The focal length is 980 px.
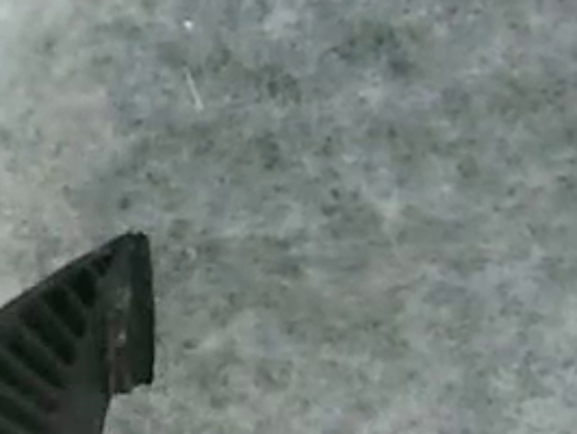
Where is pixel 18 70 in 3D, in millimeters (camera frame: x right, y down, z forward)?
(-33, -18, 117)

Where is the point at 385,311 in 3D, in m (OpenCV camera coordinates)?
(0.013, 0.012, 0.133)

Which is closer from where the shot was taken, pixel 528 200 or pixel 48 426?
pixel 48 426

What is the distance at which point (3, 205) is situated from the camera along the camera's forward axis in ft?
0.40

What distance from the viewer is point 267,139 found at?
12.4 cm

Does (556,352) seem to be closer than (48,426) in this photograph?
No

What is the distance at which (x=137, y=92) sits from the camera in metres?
0.12

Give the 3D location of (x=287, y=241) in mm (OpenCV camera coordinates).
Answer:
(0, 3, 128)

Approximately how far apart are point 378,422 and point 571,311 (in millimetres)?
30

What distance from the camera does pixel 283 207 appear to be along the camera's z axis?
0.13 meters

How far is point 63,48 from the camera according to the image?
0.12 metres

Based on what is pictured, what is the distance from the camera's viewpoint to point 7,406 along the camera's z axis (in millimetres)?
97

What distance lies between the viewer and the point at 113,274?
116mm

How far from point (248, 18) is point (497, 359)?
58mm

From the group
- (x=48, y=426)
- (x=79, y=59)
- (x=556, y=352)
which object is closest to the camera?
(x=48, y=426)

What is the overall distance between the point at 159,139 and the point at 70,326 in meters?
0.03

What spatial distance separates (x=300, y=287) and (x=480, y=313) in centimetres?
2.5

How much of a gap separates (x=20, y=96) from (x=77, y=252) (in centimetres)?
2.1

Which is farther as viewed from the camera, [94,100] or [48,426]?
[94,100]

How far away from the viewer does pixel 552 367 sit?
0.454 ft

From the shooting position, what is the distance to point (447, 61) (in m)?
0.12

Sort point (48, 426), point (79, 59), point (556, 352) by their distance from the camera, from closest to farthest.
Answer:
point (48, 426) < point (79, 59) < point (556, 352)
